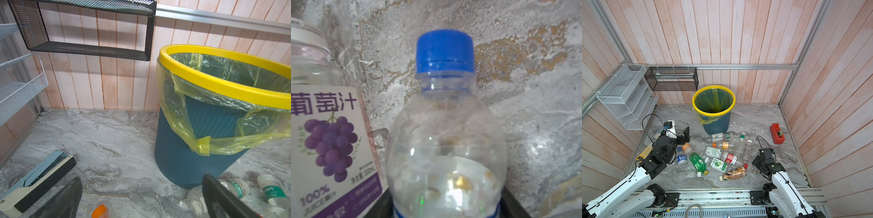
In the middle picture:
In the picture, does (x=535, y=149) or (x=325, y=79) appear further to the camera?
(x=325, y=79)

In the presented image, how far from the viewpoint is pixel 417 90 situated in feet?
0.372

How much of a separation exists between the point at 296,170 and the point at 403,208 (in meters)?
0.070

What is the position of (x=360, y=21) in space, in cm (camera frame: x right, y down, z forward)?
(-7.0, -7.7, 12.9)

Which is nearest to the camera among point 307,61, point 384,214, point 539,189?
point 384,214

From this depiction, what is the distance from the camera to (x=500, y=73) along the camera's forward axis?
0.289 ft

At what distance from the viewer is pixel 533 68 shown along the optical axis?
0.264 ft

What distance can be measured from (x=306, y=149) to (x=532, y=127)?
0.144 m

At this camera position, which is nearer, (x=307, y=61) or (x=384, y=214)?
(x=384, y=214)

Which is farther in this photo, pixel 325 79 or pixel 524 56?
pixel 325 79

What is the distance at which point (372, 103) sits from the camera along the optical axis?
0.435 ft

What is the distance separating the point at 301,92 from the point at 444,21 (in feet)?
0.353

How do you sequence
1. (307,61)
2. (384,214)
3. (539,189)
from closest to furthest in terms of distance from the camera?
(384,214), (539,189), (307,61)

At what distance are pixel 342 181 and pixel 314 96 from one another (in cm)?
6.0

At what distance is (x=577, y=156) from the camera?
7.6cm

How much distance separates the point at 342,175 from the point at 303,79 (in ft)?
0.226

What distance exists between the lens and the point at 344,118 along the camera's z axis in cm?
11.2

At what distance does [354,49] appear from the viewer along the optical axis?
135mm

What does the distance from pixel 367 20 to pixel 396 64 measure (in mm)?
49

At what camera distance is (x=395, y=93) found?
0.122 metres

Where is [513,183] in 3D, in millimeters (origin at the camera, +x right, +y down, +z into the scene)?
(54, 49, 92)

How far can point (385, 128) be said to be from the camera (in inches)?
5.13

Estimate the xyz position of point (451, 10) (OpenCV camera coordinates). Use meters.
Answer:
(0.011, -0.068, 0.097)
